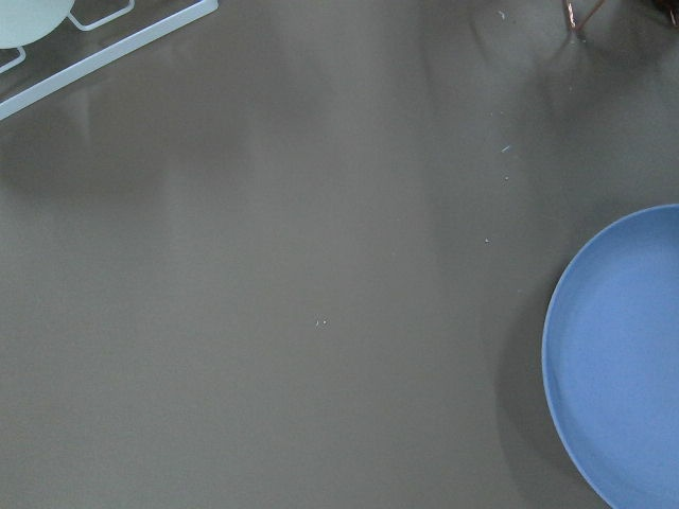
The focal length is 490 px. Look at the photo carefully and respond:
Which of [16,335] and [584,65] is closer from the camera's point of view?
[16,335]

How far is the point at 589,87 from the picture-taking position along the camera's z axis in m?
0.39

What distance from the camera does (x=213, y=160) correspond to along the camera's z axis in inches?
14.30

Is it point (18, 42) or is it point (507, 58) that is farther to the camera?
point (507, 58)

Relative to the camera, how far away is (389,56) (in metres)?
0.39

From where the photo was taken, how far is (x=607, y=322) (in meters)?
0.35

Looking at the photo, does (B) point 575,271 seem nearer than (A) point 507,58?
Yes

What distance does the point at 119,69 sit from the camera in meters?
0.37

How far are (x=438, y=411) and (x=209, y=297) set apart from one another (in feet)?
0.58

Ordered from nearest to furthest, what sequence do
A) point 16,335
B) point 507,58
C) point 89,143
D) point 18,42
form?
point 18,42 < point 16,335 < point 89,143 < point 507,58

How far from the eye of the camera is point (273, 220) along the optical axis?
357 mm

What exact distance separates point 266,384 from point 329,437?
5.5 centimetres

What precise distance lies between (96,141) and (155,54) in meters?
0.08

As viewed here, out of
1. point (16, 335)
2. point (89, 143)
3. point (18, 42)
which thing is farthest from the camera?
point (89, 143)

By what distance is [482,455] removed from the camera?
1.098ft

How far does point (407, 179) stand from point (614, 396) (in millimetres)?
211

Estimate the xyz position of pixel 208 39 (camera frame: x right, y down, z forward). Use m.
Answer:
(-0.101, -0.168, 0.381)

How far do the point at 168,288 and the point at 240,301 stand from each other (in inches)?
2.01

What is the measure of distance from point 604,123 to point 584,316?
15.3 cm

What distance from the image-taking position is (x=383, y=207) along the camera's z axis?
363 millimetres

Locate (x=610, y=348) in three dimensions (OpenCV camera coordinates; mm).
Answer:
(193, 65, 351)

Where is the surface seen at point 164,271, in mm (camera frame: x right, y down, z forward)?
(-123, 10, 347)

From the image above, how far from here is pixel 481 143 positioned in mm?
376
